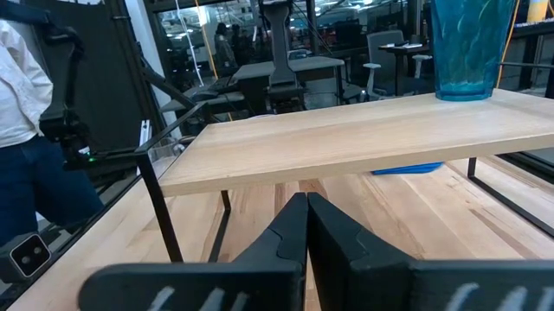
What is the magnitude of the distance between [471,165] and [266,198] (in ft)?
1.185

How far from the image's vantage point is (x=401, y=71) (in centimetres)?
294.8

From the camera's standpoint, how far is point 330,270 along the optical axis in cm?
7.1

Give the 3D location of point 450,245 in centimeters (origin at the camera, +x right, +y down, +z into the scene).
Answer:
(19.8, 10.7, 32.7)

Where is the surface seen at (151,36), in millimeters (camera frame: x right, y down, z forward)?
(-1582, -1439, 3366)

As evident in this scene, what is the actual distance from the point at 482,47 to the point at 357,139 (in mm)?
201

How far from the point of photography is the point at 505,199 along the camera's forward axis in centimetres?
38.9

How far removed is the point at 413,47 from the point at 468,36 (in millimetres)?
2548

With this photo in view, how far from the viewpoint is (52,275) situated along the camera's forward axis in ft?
1.239

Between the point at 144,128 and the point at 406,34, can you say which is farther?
the point at 406,34

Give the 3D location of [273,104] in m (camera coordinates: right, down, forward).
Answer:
(-0.025, -0.136, 0.743)

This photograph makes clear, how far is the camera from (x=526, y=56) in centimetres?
368.6

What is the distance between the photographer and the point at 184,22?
10.907 ft

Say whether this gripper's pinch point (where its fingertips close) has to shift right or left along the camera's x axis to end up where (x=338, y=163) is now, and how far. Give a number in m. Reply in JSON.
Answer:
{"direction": "right", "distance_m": 0.036}

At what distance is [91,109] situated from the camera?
0.805 meters

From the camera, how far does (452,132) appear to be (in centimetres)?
25.7

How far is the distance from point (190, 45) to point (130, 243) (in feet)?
11.266

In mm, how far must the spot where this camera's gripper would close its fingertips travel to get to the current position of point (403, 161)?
152

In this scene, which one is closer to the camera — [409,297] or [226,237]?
[409,297]

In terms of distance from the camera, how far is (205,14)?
319.9 cm

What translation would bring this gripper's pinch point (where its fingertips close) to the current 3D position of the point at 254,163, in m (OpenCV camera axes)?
(-0.035, -0.011, 0.142)

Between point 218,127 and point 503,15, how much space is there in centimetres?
36.6

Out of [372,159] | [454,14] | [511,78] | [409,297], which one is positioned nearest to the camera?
[409,297]

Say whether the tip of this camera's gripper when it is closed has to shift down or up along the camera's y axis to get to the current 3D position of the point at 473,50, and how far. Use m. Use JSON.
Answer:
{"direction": "up", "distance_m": 0.143}

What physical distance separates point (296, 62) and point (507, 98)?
122.5 cm

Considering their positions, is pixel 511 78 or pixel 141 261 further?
pixel 511 78

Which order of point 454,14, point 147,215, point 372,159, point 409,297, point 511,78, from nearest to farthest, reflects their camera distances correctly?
point 409,297, point 372,159, point 454,14, point 147,215, point 511,78
